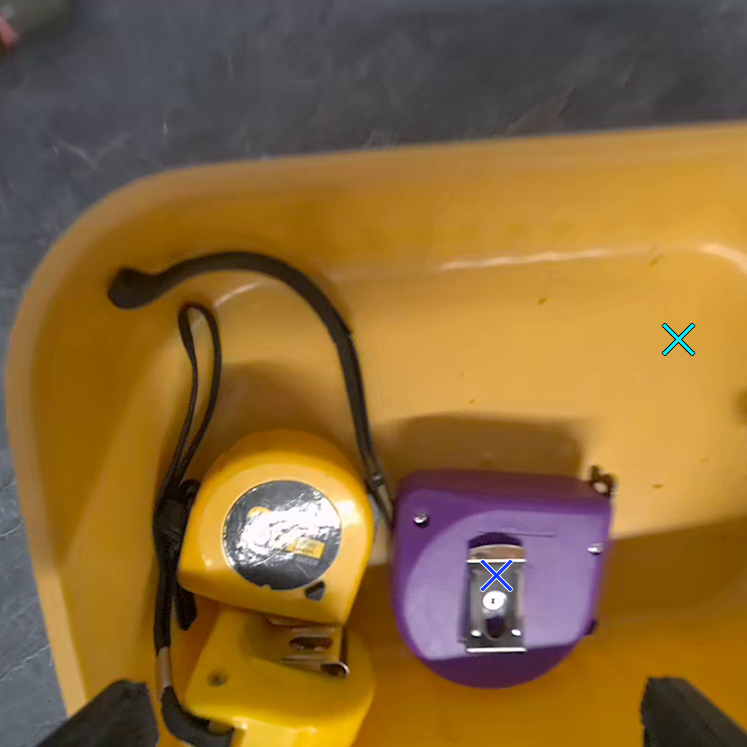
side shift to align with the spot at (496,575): right: 3.6 centimetres
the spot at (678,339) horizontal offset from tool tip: right: 10.8 centimetres
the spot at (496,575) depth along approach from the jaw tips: 6.5 centimetres
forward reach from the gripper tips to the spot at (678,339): 11.9 centimetres
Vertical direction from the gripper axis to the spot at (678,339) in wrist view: up
